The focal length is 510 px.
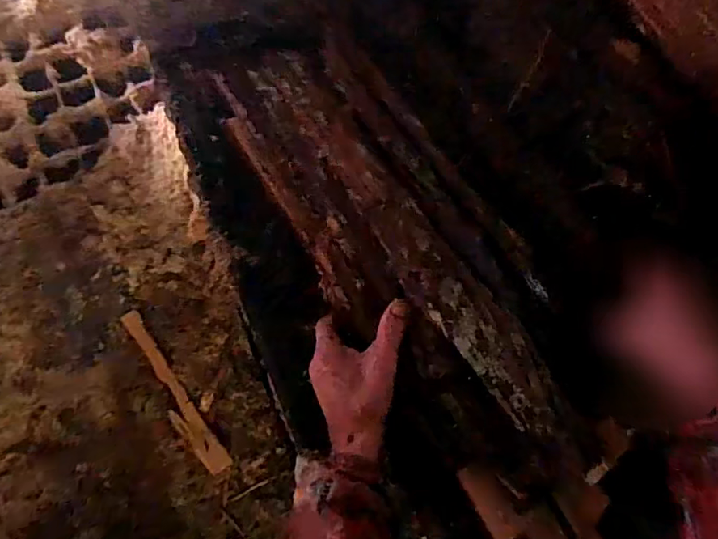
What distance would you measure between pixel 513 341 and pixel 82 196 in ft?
4.343

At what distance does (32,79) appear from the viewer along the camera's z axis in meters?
1.614

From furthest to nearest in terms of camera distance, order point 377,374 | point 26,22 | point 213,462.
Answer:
point 26,22
point 213,462
point 377,374

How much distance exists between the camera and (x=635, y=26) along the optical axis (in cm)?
58.1

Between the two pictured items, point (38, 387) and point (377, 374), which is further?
point (38, 387)

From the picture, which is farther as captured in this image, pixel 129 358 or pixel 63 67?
pixel 63 67

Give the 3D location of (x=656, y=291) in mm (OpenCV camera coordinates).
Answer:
(286, 21, 472)

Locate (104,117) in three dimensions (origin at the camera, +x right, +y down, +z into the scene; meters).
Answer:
(-0.722, -0.433, 1.532)

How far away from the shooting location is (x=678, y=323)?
0.441 m

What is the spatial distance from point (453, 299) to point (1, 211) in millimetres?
1438

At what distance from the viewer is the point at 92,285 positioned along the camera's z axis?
55.33 inches

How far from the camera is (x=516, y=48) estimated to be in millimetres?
629

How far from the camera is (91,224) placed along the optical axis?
1421mm

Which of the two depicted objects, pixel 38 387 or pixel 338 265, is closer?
pixel 338 265

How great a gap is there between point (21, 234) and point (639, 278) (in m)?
1.499

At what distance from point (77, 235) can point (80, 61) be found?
0.585 m

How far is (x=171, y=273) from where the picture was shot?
1396mm

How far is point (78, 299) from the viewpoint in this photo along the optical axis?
1389mm

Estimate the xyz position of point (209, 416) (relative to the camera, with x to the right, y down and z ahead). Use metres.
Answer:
(-0.369, 0.365, 1.311)

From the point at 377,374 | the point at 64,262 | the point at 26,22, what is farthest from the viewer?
the point at 26,22

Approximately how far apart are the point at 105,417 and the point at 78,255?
1.400ft

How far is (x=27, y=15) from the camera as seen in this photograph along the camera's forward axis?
64.16 inches

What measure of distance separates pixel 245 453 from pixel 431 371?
966 millimetres
